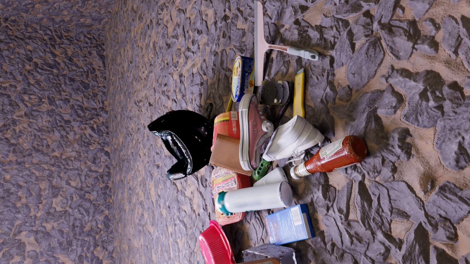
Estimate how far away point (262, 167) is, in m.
0.979
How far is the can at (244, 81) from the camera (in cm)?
106.8
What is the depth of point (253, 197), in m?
0.893
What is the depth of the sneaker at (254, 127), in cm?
90.9
